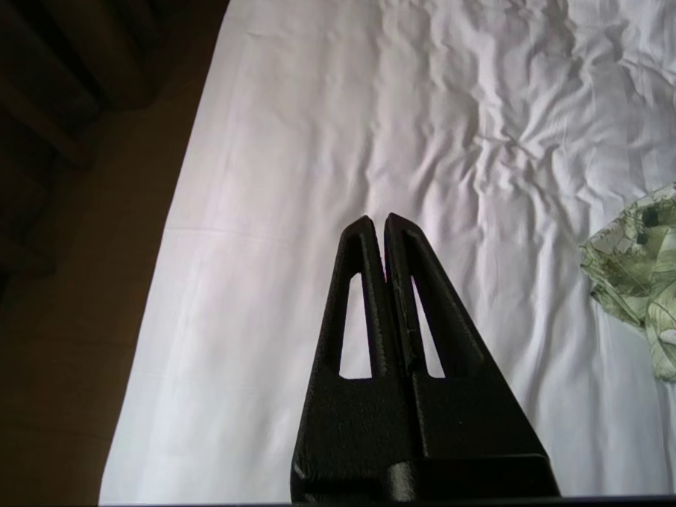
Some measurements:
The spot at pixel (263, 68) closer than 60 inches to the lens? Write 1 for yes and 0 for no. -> 1
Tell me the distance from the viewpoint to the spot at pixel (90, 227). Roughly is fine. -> 125 centimeters
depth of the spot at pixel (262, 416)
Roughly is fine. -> 47 centimeters
